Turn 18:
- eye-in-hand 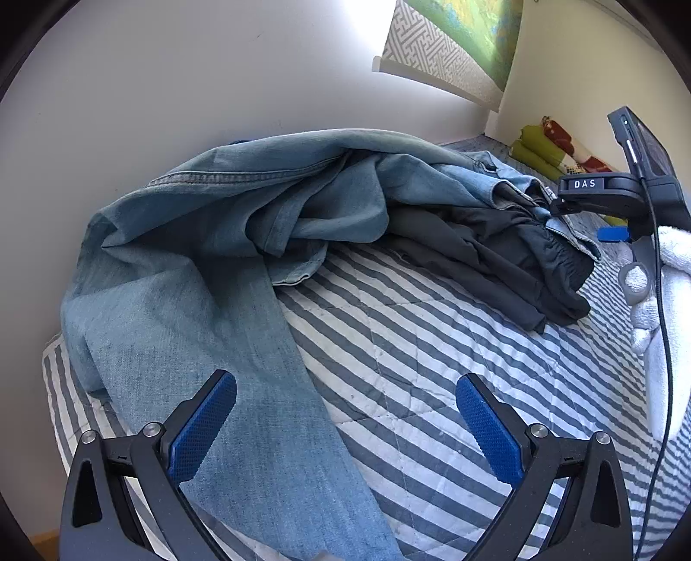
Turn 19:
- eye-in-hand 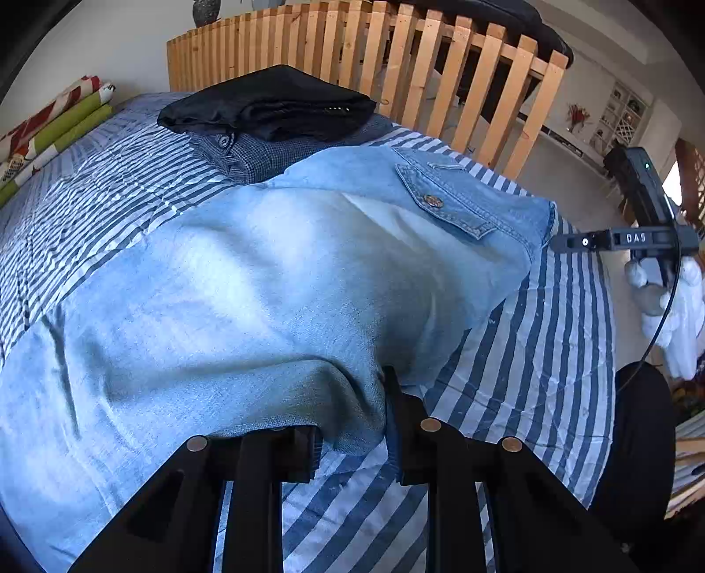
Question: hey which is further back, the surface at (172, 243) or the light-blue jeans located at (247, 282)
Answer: The surface at (172, 243).

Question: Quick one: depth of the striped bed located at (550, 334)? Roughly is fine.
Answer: 19 centimeters.

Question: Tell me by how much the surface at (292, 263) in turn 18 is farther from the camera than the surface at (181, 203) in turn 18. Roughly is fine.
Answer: 10 centimeters.

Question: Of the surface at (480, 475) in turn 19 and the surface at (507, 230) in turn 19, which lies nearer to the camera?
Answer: The surface at (480, 475) in turn 19.

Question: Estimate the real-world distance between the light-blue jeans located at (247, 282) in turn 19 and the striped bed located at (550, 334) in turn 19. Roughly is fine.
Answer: 24 centimeters.

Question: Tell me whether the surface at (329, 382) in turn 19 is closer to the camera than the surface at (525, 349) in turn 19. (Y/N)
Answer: Y.

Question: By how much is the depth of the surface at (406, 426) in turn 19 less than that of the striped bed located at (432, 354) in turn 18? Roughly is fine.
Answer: 16 centimeters.

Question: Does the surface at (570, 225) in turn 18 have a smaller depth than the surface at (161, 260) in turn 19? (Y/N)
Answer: N.

